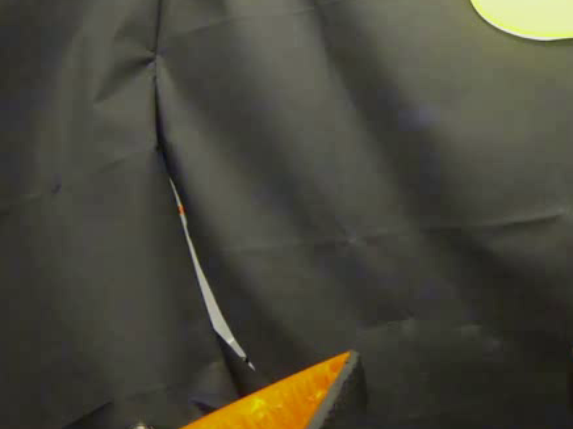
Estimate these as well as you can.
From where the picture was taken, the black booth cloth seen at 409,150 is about 57.9cm away.
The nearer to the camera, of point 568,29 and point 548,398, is point 568,29.
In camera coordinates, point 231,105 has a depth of 63.5cm.
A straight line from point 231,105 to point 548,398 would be 75.4cm long.
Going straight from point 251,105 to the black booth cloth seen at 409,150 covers 24.6cm.
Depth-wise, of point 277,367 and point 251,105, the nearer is point 251,105.
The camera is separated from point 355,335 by 67.6cm.
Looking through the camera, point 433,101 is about 54.7cm away.
